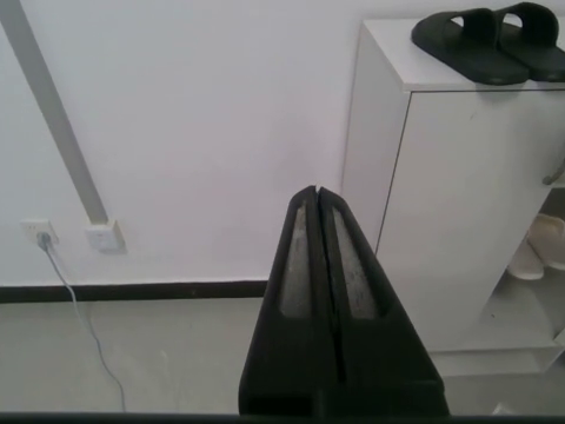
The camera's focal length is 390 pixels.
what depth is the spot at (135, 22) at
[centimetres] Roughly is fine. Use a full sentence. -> The spot at (135, 22) appears at a camera distance of 70 cm.
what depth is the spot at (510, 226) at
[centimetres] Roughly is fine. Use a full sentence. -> The spot at (510, 226) appears at a camera distance of 67 cm.
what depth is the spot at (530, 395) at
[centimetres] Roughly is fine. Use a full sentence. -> The spot at (530, 395) appears at a camera distance of 104 cm.
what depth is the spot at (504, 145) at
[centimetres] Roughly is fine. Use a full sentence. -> The spot at (504, 145) appears at a camera distance of 56 cm.
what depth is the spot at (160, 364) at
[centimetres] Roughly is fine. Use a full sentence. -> The spot at (160, 364) appears at a camera distance of 105 cm.
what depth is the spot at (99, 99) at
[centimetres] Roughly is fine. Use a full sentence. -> The spot at (99, 99) appears at a camera distance of 78 cm.
